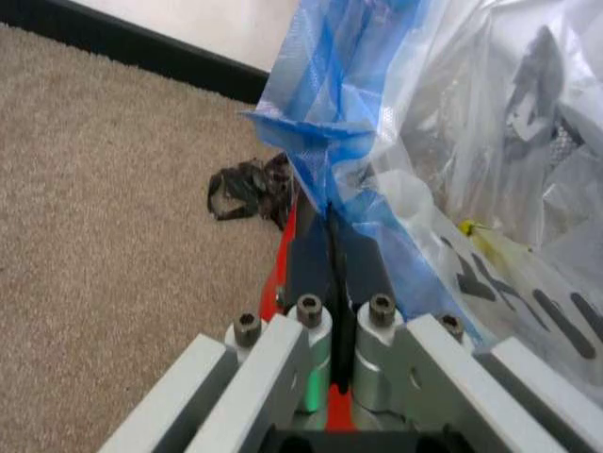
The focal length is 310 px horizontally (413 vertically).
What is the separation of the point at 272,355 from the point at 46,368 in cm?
30.8

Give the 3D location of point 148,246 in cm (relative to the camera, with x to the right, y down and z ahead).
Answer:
(-17.4, 1.6, 35.1)

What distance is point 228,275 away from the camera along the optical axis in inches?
14.75

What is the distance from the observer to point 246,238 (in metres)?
0.404

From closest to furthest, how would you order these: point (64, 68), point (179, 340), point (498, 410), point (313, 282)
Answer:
point (498, 410)
point (313, 282)
point (179, 340)
point (64, 68)

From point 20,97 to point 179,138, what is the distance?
0.180m

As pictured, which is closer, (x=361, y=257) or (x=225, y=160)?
(x=361, y=257)

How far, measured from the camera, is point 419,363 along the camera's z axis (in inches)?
2.82

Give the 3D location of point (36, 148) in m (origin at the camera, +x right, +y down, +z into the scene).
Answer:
(-0.302, -0.068, 0.347)

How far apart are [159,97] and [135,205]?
0.142m

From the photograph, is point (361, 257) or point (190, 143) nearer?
point (361, 257)

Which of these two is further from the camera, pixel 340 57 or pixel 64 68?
pixel 64 68

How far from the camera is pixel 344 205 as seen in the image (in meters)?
0.134

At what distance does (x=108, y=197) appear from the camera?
355 millimetres

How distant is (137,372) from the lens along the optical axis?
0.296 meters

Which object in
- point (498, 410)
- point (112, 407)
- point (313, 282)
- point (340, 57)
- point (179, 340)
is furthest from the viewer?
point (179, 340)

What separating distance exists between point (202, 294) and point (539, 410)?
0.334 metres

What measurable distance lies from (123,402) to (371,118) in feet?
0.954

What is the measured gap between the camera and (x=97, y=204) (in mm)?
348

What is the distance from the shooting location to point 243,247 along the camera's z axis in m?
0.397

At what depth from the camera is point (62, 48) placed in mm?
411

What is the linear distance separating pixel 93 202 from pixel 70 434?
0.596 feet

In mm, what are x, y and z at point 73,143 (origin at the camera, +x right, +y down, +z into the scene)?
(-273, -76, 365)
